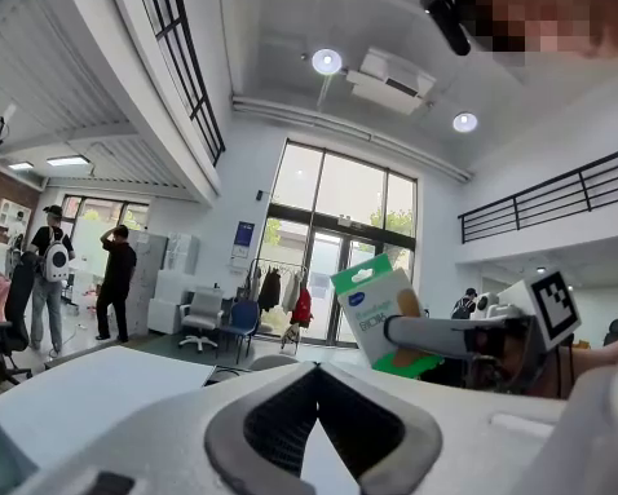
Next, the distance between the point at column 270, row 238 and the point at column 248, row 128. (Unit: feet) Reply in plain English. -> roughly 8.6 feet
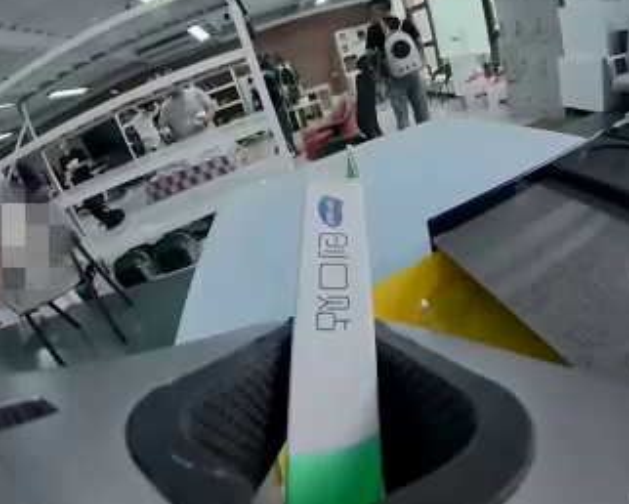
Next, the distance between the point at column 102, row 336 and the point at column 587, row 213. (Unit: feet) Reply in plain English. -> roughly 7.1 feet
